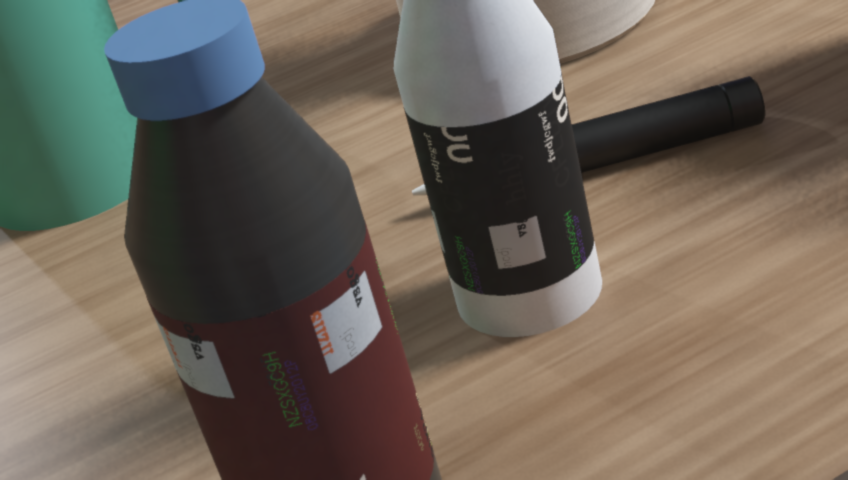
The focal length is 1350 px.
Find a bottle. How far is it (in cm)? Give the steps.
Location: (259, 261)
Edge pixels: (144, 290), (365, 224)
Span in pixels = √((365 − 144)² + (290 − 224)²) = 231 px
Physical span ≈ 5.0 cm
Distance = focal length × physical span / span in pixels = 1350 × 5.0 / 231 = 29.2 cm
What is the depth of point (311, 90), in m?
0.578
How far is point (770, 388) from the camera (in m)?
0.350
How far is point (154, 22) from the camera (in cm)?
28.0
